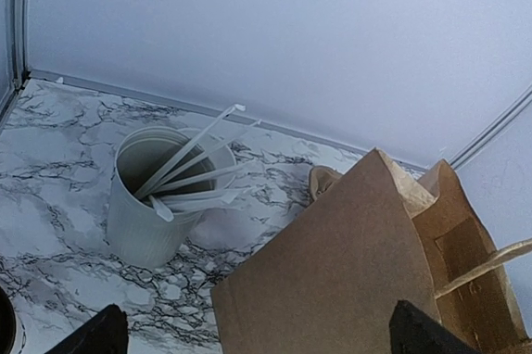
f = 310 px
Is the gripper going to be short of the brown paper bag near (303, 310) even after moving 5 cm in the direction it points? -> Yes.
How far do I shift left or right to line up with the brown paper bag near (303, 310)? Round it. Reply in plain English. -> 4 cm to the right, approximately.
